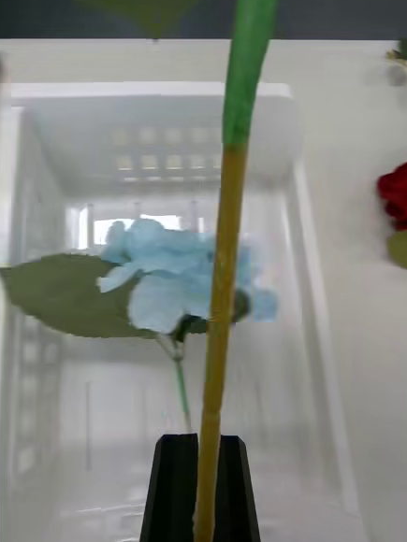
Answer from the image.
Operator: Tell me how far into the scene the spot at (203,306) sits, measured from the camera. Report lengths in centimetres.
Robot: The spot at (203,306) sits 25.3 cm from the camera.
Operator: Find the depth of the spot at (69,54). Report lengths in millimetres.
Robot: The spot at (69,54) is at a depth of 437 mm.
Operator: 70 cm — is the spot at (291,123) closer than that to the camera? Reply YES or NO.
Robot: YES.
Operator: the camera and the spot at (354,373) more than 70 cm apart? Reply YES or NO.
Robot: NO.
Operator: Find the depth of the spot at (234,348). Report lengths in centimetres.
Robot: The range from the camera to the spot at (234,348) is 36.1 cm.
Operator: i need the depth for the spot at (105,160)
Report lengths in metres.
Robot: From where the picture was taken, the spot at (105,160) is about 0.355 m away.
